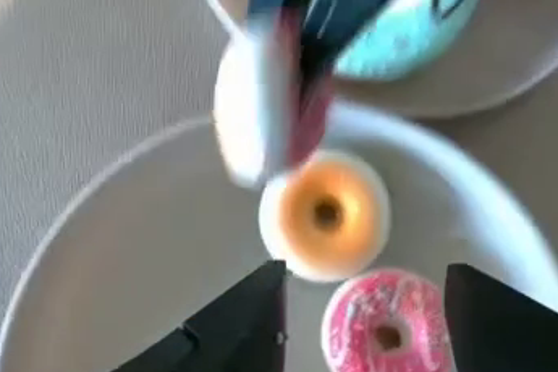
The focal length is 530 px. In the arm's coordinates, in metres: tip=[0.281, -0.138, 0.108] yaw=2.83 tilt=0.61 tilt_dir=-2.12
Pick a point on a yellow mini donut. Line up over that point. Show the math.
Yellow mini donut: pixel (327, 201)
Going straight down, the gripper lands at: (312, 308)
Offset right in the picture ~ 0.003 m
Offset up in the picture ~ 0.040 m
Picture right, in the arm's axes = (cos(yaw), sin(yaw)) = (cos(2.83), sin(2.83)) = (-0.952, 0.307)
Picture up, in the arm's axes = (-sin(yaw), cos(yaw)) = (-0.307, -0.952)
Move = offset right * picture right + offset up * picture up = 0.003 * (-0.952, 0.307) + 0.040 * (-0.307, -0.952) = (-0.015, -0.037) m
Target = tip + move = (0.281, -0.138) + (-0.015, -0.037) = (0.266, -0.175) m
Distance to move = sqrt((-0.015)**2 + (-0.037)**2) = 0.040 m
Lined up before moving (within 0.02 m)? 0.040 >= 0.02, so no
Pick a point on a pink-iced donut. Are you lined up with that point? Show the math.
Pink-iced donut: pixel (384, 325)
Going straight down, the gripper lands at: (312, 308)
Offset right in the picture ~ 0.024 m
Offset up in the picture ~ -0.007 m
Picture right, in the arm's axes = (cos(yaw), sin(yaw)) = (cos(2.83), sin(2.83)) = (-0.952, 0.307)
Picture up, in the arm's axes = (-sin(yaw), cos(yaw)) = (-0.307, -0.952)
Move = offset right * picture right + offset up * picture up = 0.024 * (-0.952, 0.307) + (-0.007) * (-0.307, -0.952) = (-0.021, 0.014) m
Target = tip + move = (0.281, -0.138) + (-0.021, 0.014) = (0.260, -0.124) m
Distance to move = sqrt((-0.021)**2 + 0.014**2) = 0.025 m
Lined up (within 0.02 m)? 0.025 >= 0.02, so no
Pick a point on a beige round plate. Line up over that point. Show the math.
Beige round plate: pixel (531, 23)
Going straight down, the gripper lands at: (312, 308)
Offset right in the picture ~ 0.100 m
Offset up in the picture ~ 0.130 m
Picture right, in the arm's axes = (cos(yaw), sin(yaw)) = (cos(2.83), sin(2.83)) = (-0.952, 0.307)
Picture up, in the arm's axes = (-sin(yaw), cos(yaw)) = (-0.307, -0.952)
Move = offset right * picture right + offset up * picture up = 0.100 * (-0.952, 0.307) + 0.130 * (-0.307, -0.952) = (-0.135, -0.093) m
Target = tip + move = (0.281, -0.138) + (-0.135, -0.093) = (0.146, -0.231) m
Distance to move = sqrt((-0.135)**2 + (-0.093)**2) = 0.164 m
Lined up before moving (within 0.02 m)? 0.164 >= 0.02, so no
